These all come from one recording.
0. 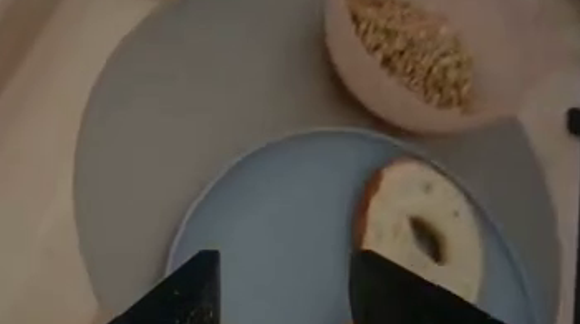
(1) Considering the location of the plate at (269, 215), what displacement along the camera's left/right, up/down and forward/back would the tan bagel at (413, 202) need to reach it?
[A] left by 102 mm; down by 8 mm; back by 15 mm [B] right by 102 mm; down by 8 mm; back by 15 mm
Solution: A
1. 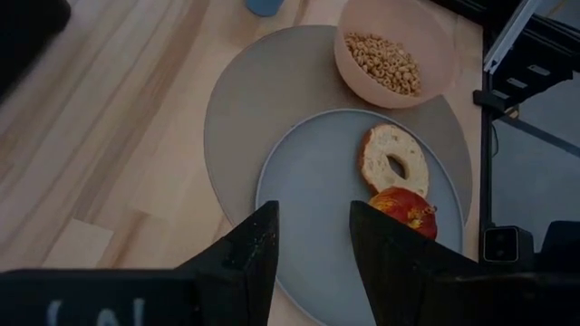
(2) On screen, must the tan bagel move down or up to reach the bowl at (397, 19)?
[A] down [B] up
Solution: B
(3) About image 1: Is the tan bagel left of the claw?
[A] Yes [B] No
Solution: B
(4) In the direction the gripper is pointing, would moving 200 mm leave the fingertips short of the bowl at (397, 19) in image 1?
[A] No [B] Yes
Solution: B
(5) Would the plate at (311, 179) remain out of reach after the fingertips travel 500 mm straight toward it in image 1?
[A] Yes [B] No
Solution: B
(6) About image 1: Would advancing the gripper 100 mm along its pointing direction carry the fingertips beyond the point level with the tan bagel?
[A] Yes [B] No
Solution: B
